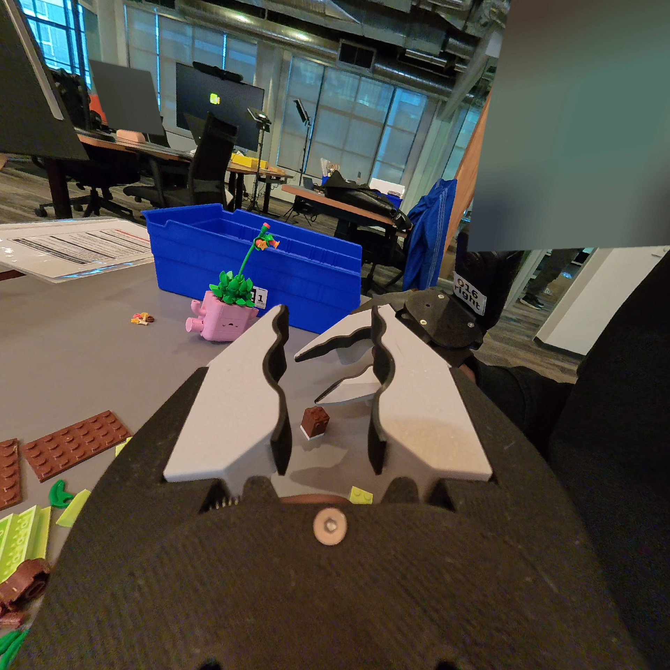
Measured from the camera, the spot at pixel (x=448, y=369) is 9cm away.
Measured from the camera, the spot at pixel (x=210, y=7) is 476cm away.
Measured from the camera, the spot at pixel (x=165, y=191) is 197cm away.
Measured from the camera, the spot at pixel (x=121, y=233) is 54cm away.
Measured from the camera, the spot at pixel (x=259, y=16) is 477cm away.
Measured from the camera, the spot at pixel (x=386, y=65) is 494cm away.
